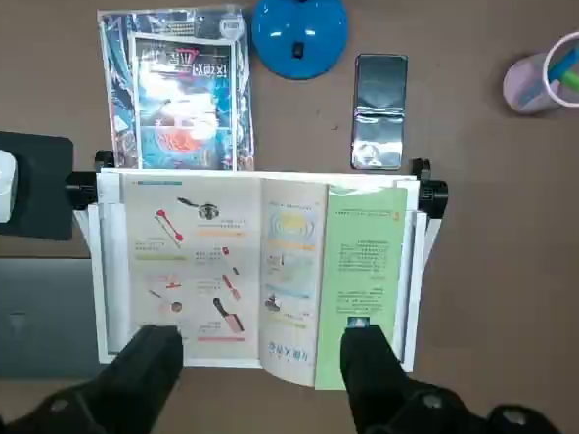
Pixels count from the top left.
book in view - Yes.
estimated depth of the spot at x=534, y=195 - 0.586 m.
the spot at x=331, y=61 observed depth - 0.546 m.
